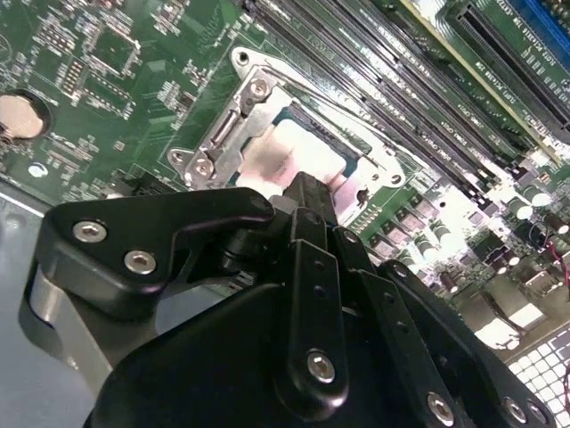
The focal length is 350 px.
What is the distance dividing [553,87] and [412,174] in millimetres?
72

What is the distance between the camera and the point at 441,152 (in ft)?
0.58

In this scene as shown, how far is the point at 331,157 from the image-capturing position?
0.17 m

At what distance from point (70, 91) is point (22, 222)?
0.226 feet

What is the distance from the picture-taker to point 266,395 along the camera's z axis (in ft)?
0.20

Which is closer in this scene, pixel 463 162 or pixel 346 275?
pixel 346 275

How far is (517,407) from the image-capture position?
7.9 centimetres

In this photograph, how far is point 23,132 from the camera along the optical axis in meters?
0.16

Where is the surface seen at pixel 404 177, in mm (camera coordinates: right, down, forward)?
(62, -18, 181)

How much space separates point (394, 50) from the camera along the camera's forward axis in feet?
0.49

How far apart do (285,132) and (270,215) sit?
0.202 feet

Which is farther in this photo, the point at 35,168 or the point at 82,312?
the point at 35,168

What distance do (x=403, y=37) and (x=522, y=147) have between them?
2.89 inches

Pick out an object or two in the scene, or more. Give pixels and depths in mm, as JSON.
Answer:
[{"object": "round coin battery", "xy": [18, 117], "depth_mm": 156}, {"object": "cpu", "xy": [298, 152], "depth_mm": 165}]

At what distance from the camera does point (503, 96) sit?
16.1cm

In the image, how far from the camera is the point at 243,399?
5.8 cm

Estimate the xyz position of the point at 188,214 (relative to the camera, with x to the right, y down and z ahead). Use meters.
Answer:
(-0.024, 0.001, 0.091)
